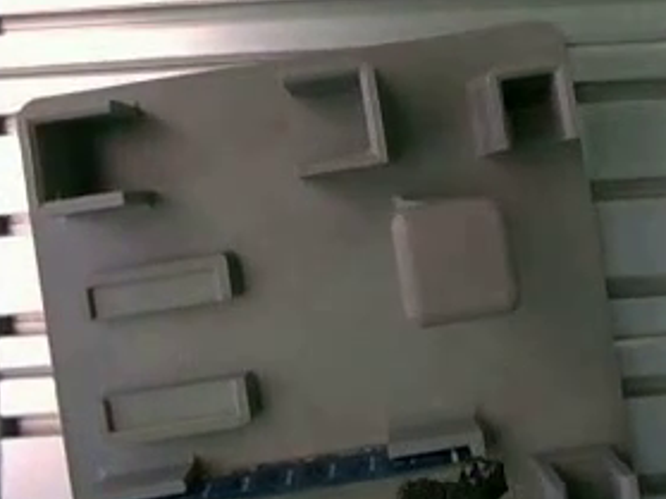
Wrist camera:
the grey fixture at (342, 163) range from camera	33 centimeters
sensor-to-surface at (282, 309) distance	37 centimeters
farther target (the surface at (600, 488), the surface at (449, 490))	The surface at (600, 488)
